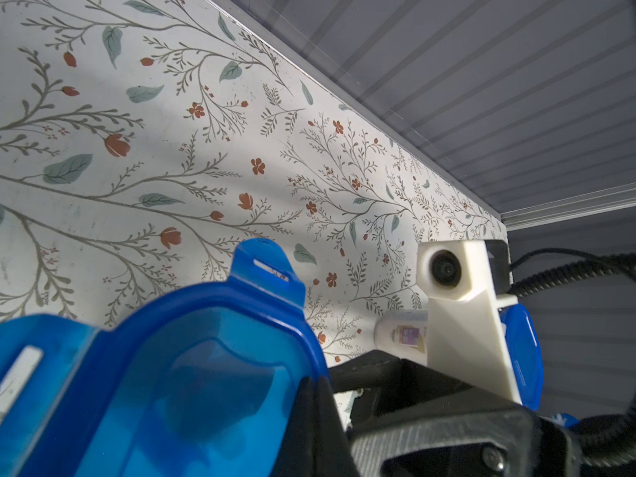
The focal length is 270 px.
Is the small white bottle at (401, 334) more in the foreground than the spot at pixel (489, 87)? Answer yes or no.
yes
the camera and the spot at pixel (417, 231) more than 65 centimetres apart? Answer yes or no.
no
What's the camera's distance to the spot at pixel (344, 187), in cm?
34.8
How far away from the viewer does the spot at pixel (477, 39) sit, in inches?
13.0
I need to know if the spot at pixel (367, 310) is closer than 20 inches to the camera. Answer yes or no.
yes
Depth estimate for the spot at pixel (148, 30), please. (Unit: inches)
8.8
